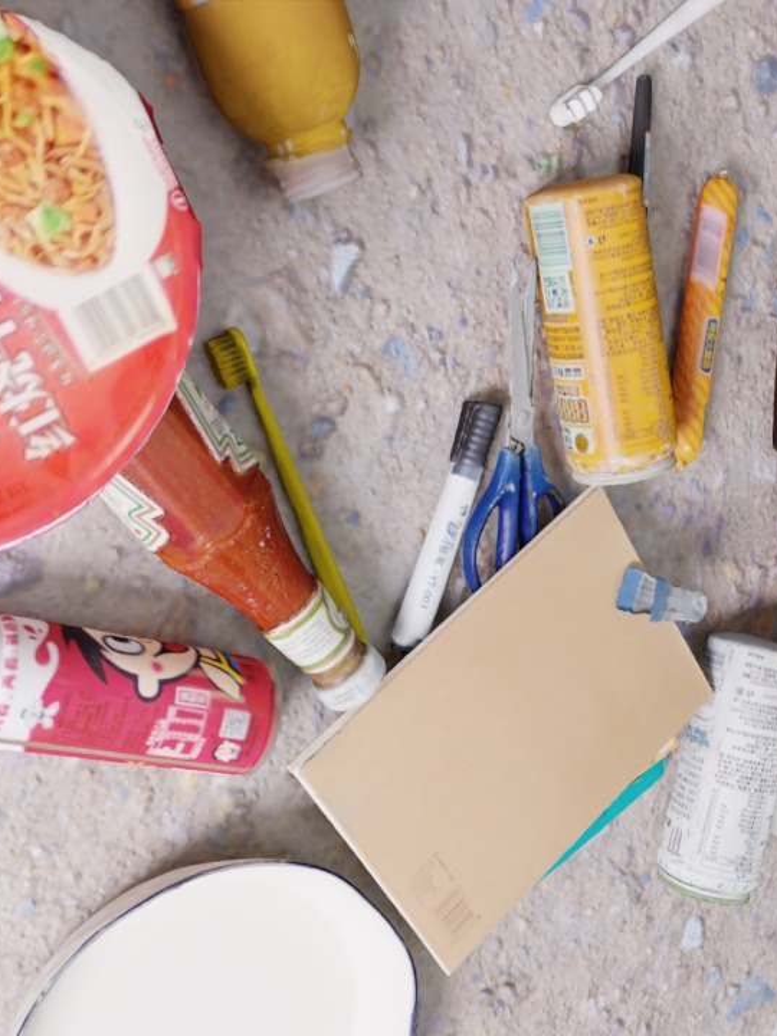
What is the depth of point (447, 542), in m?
0.639
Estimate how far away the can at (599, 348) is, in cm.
65.6
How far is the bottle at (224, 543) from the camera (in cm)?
56.5
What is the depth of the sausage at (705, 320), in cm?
71.2
